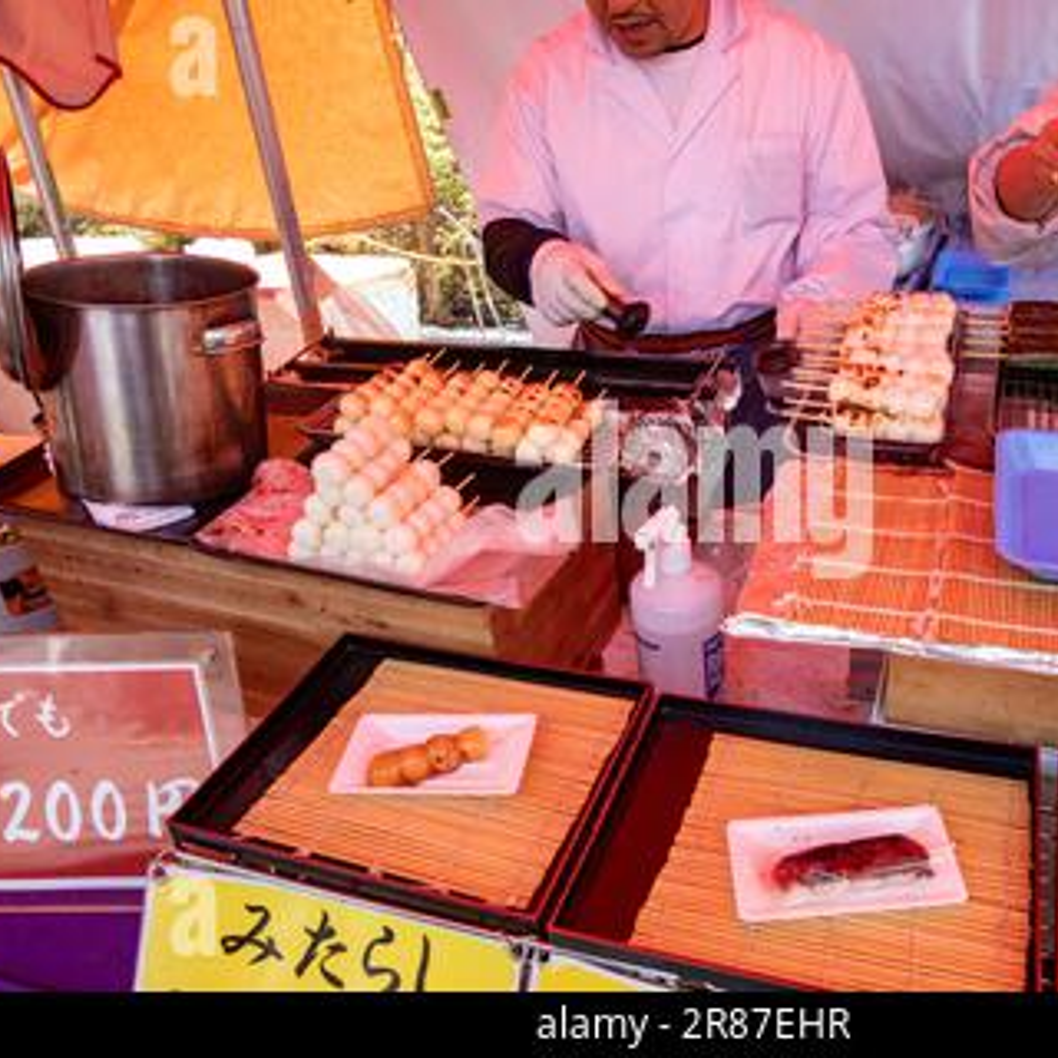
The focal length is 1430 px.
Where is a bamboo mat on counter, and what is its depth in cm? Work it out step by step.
Pixel: (864, 937)
Edges: (669, 857), (1029, 894)
Span in pixels = sqrt((1029 - 669)^2 + (894 - 857)^2) = 362 px
Real span: about 30.3 cm
Depth = focal length * real span / span in pixels = 1430 * 30.3 / 362 = 119.7 cm
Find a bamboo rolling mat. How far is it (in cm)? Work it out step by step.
Pixel: (447, 824)
Edges: (236, 828), (606, 758)
Span in pixels = sqrt((606 - 236)^2 + (828 - 758)^2) = 377 px
Real span: about 34.1 cm
Depth = focal length * real span / span in pixels = 1430 * 34.1 / 377 = 129.3 cm
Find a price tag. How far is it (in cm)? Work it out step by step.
Pixel: (302, 943)
Edges: (143, 924), (517, 967)
Span in pixels = sqrt((517 - 143)^2 + (967 - 924)^2) = 376 px
Real span: about 31.8 cm
Depth = focal length * real span / span in pixels = 1430 * 31.8 / 376 = 120.9 cm
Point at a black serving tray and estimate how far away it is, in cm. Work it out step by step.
Pixel: (669, 798)
Edges: (560, 894), (1026, 748)
Span in pixels = sqrt((1026 - 560)^2 + (894 - 748)^2) = 488 px
Real span: about 43.7 cm
Depth = focal length * real span / span in pixels = 1430 * 43.7 / 488 = 128.1 cm
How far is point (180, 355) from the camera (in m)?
1.629
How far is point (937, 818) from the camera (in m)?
1.256
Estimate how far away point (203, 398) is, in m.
1.685
